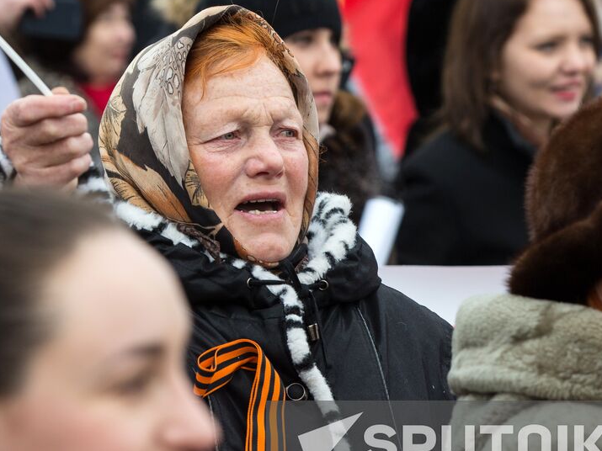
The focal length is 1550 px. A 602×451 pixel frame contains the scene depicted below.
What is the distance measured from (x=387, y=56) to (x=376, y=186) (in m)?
1.80

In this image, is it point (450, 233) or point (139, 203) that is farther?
point (450, 233)

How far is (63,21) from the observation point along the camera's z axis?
18.4 ft

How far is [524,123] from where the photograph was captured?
5033 mm

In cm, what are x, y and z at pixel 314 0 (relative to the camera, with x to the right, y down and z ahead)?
(4, -64, 440)

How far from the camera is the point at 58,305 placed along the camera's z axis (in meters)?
1.65

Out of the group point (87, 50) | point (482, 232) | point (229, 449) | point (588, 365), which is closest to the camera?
point (588, 365)

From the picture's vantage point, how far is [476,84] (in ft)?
16.5

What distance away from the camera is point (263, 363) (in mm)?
2862

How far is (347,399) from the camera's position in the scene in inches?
115

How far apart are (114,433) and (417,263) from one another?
3163 mm

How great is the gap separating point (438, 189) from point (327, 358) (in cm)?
196

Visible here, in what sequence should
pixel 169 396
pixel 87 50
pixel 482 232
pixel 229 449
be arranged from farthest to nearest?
pixel 87 50 → pixel 482 232 → pixel 229 449 → pixel 169 396

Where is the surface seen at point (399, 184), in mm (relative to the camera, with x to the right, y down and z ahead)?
(327, -136, 5166)

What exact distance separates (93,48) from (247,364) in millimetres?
3207

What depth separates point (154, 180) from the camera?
303cm

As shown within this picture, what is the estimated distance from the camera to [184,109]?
3.10m

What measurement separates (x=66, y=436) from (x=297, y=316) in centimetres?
129

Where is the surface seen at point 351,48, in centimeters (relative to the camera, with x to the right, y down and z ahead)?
(21, -75, 653)

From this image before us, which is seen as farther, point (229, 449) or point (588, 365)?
point (229, 449)

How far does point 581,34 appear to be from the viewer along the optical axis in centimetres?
509

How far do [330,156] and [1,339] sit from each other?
3.14m

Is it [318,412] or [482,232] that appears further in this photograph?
[482,232]
